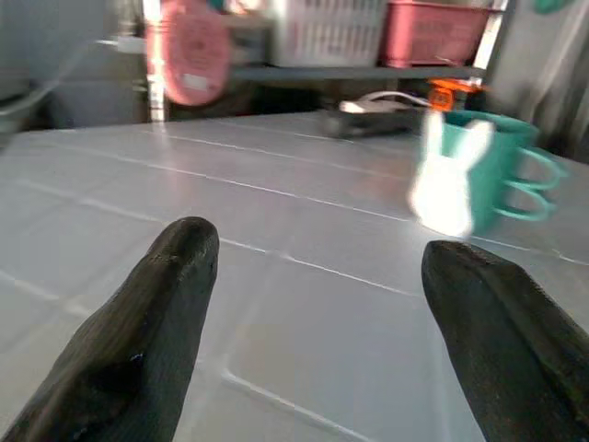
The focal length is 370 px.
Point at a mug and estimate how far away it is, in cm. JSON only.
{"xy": [473, 151], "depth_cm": 27.3}
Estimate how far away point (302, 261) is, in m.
0.273
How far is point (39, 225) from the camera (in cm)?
30.7
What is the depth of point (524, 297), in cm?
6.8
